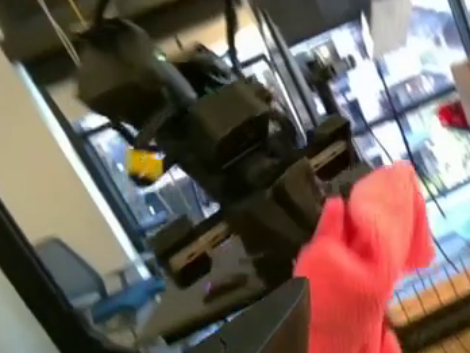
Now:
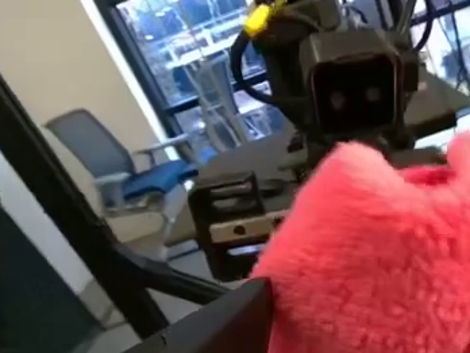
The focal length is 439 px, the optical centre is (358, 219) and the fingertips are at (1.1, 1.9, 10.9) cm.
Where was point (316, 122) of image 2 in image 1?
[222, 191]
